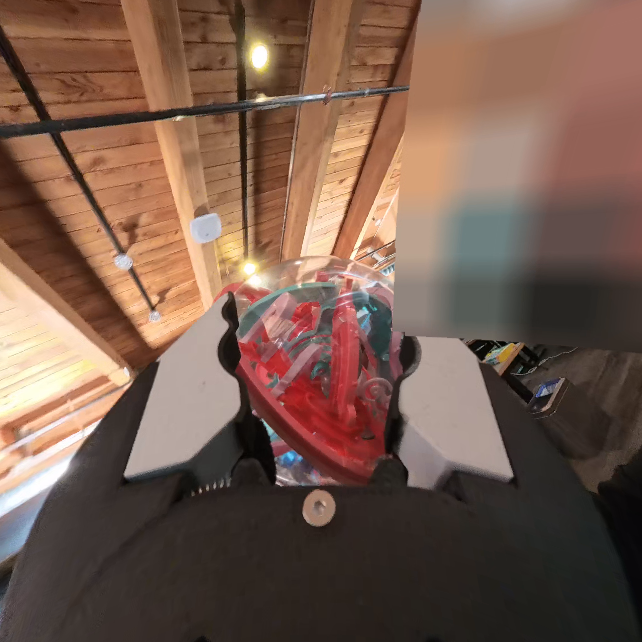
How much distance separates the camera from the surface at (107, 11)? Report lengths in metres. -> About 1.36m from the camera.
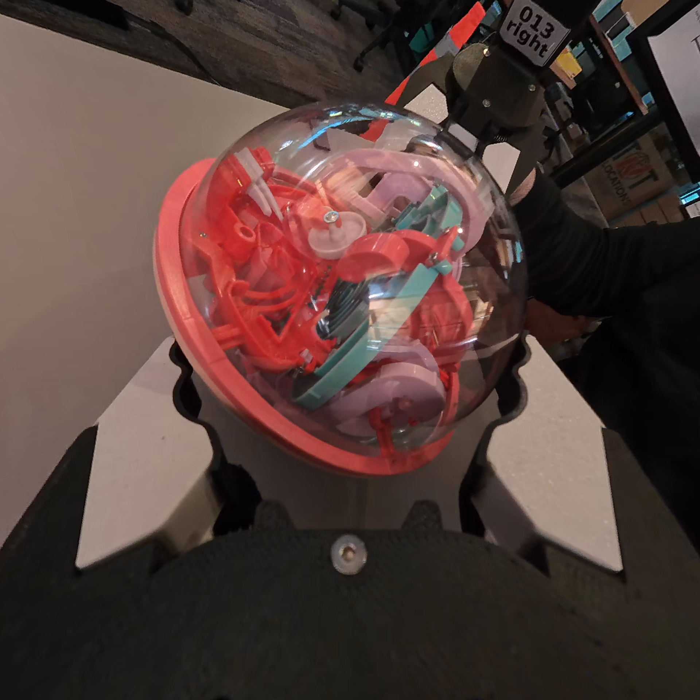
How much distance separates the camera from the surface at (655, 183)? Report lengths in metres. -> About 4.05m from the camera.
